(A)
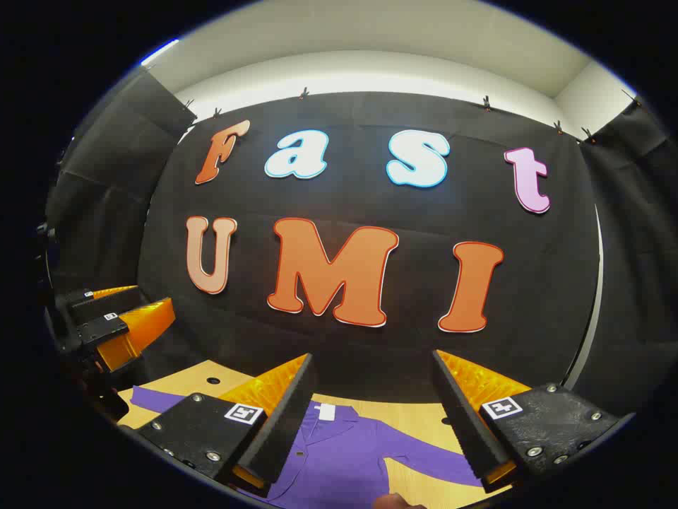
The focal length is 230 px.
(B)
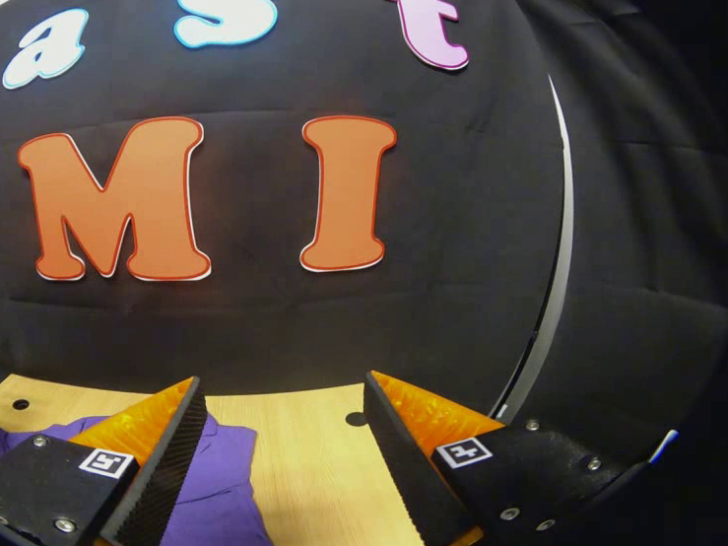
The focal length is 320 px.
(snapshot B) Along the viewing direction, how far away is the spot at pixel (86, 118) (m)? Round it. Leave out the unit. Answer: 0.30
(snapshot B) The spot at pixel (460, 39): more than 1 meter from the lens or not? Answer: no
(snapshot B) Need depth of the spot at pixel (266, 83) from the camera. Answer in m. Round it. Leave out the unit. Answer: 0.40
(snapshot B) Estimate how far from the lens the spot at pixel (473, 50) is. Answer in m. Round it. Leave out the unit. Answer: 0.52
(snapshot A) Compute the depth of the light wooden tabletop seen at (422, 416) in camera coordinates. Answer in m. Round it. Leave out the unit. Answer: 0.55
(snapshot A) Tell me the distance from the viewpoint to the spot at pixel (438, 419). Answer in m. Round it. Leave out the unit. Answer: 0.52
